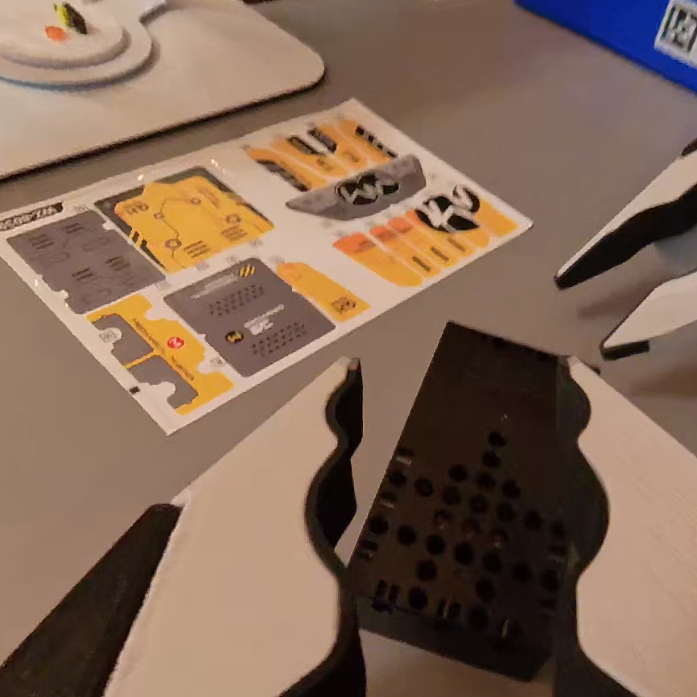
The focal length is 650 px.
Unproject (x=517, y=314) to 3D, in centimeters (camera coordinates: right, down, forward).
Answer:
(7.2, -1.3, 26.8)

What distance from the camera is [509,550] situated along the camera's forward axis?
166 mm

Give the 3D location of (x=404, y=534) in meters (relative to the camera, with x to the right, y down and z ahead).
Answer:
(0.016, 0.052, 0.174)

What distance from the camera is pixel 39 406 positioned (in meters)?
0.227

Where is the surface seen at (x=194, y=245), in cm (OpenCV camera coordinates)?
(-5.9, -3.9, 28.6)

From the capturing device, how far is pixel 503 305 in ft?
0.889

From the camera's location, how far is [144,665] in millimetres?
71

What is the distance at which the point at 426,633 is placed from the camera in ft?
0.531

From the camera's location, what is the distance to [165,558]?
8.7 centimetres

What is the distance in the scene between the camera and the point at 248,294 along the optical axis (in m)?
0.267

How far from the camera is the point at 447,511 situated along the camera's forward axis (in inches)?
6.91

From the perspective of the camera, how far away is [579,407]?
113mm
